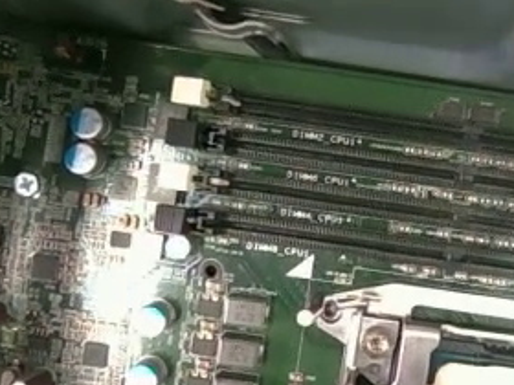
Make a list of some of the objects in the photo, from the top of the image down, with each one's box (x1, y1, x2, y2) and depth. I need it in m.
- blue-topped capacitor: [68, 106, 112, 141]; 0.180 m
- blue-topped capacitor: [62, 141, 106, 178]; 0.181 m
- blue-topped capacitor: [132, 299, 176, 339]; 0.181 m

